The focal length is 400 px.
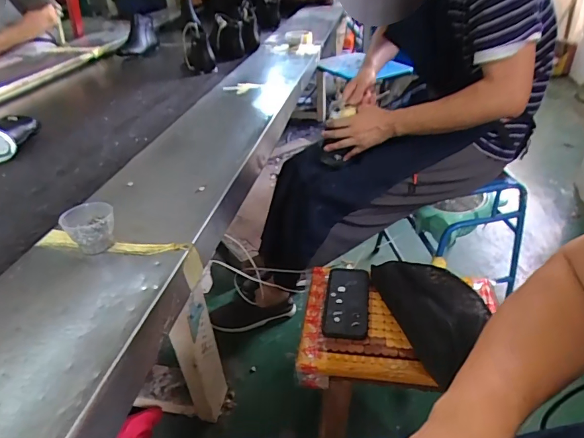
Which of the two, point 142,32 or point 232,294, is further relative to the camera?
point 142,32

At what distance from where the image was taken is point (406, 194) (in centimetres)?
100.8

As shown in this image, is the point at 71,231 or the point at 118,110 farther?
the point at 118,110

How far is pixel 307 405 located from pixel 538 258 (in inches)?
42.97

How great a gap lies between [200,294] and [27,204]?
371 mm

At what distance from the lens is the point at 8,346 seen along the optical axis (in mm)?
418

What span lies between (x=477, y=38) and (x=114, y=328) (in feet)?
2.758

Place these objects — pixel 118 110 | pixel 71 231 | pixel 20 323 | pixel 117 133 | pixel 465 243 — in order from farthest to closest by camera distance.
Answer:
pixel 465 243, pixel 118 110, pixel 117 133, pixel 71 231, pixel 20 323

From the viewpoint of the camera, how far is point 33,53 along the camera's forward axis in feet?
5.848

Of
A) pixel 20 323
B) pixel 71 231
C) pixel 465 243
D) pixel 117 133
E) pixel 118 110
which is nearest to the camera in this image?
pixel 20 323

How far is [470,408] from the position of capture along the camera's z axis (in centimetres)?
31.9

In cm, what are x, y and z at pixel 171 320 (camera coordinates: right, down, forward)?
(-14.5, 12.2, 48.5)

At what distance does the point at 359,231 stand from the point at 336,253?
98 mm

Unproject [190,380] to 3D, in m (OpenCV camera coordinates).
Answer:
(-0.229, 0.363, 0.908)

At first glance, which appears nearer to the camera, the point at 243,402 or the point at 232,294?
the point at 243,402

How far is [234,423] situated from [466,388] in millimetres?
902

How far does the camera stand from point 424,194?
1.021m

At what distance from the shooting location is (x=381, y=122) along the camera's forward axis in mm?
968

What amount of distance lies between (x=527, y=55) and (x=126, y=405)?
86.9 cm

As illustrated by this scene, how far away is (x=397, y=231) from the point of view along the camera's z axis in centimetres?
139.0

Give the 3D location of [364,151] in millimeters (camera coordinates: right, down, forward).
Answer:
(185, -173, 1028)

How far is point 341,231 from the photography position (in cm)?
109.3

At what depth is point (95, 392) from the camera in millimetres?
369
